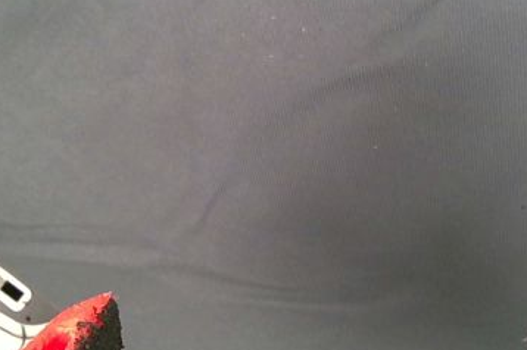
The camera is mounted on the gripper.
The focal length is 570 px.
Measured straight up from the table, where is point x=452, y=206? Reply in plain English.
Relative to the table, the height of point x=452, y=206 is 0.0cm.

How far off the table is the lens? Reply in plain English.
The camera is 20.2cm above the table.

